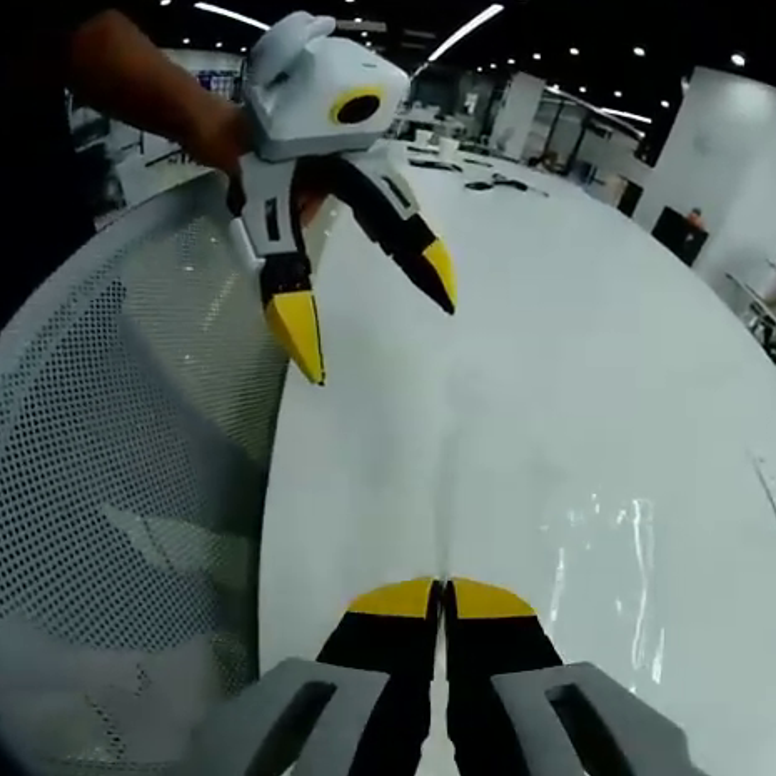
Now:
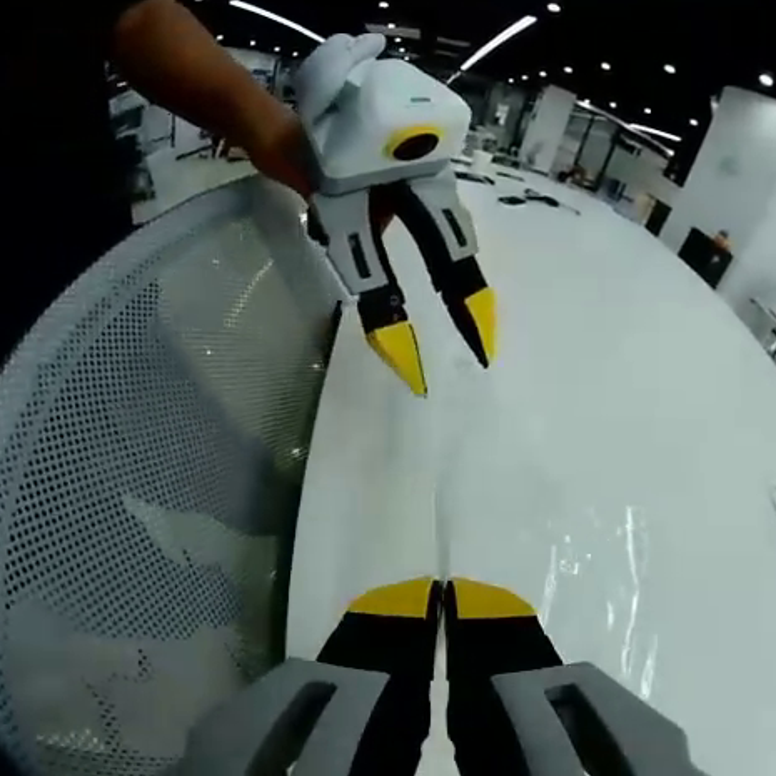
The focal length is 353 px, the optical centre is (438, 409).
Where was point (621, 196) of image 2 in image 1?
[593, 179]
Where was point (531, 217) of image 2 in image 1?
[499, 201]
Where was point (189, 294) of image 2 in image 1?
[153, 296]
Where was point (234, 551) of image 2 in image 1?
[214, 557]
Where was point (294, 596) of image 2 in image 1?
[277, 600]
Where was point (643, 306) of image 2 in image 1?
[618, 284]
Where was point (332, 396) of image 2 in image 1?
[304, 390]
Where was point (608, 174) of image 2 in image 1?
[579, 158]
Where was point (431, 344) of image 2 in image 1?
[403, 332]
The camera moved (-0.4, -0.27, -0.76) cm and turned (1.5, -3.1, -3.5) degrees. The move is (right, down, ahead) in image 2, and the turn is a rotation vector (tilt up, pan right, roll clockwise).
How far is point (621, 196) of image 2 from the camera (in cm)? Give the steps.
Match in image 1: (593, 179)
Lens distortion: too large to triangulate
Estimated depth ~ 451.4 cm
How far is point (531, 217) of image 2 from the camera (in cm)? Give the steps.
Match in image 1: (499, 201)
Lens distortion: too large to triangulate
Estimated depth ~ 75.8 cm
